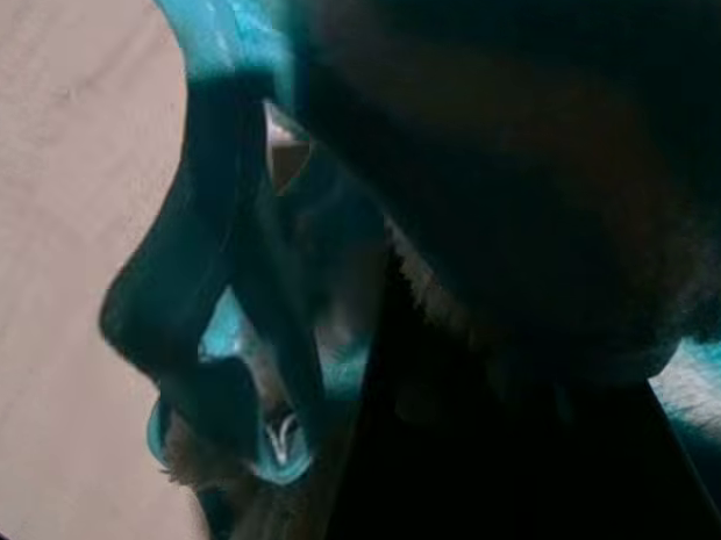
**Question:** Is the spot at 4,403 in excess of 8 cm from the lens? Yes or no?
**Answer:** Yes.

